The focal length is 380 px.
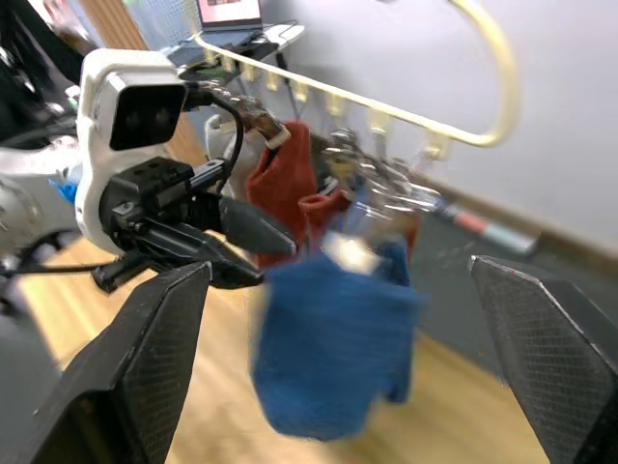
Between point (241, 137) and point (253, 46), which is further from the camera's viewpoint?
point (253, 46)

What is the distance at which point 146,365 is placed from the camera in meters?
0.066

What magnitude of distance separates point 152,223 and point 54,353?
0.410 metres

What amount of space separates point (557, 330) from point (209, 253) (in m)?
0.142

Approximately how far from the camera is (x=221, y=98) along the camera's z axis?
0.854 feet

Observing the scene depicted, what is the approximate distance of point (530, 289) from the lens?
0.254 feet

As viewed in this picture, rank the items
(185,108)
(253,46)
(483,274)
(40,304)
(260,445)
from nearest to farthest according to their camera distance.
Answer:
(483,274)
(185,108)
(260,445)
(40,304)
(253,46)

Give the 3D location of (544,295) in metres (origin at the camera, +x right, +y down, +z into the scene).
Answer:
(0.046, 0.013, 0.073)

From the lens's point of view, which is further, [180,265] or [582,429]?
[180,265]

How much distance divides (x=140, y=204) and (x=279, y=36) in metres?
1.157

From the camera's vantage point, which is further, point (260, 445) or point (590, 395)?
point (260, 445)

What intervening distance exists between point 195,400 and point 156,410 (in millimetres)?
360

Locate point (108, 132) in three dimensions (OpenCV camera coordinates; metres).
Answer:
(-0.103, -0.050, 0.192)

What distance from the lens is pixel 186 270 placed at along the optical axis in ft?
0.308

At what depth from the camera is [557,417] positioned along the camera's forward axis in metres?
0.069

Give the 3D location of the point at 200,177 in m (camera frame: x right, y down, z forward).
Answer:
(-0.065, -0.031, 0.227)

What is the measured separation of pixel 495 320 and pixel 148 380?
79mm

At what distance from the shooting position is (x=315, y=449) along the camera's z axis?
33.6cm

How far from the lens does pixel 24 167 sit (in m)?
0.242

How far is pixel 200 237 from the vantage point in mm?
188

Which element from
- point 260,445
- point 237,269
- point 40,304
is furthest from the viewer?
point 40,304

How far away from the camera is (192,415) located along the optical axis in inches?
14.94
